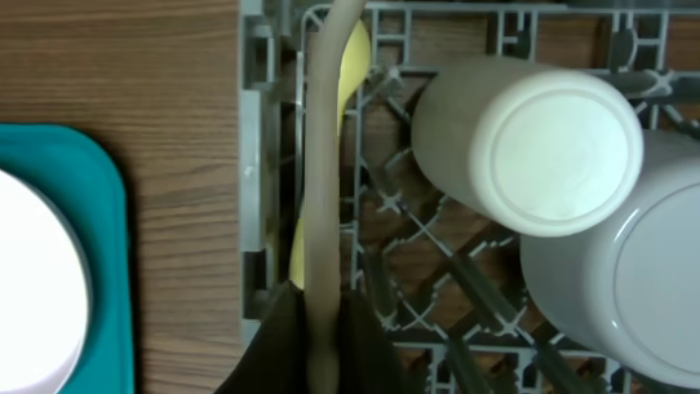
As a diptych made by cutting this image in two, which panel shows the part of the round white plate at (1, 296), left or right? Left.
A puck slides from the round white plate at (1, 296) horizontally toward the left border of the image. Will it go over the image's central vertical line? No.
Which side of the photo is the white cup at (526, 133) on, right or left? Right.
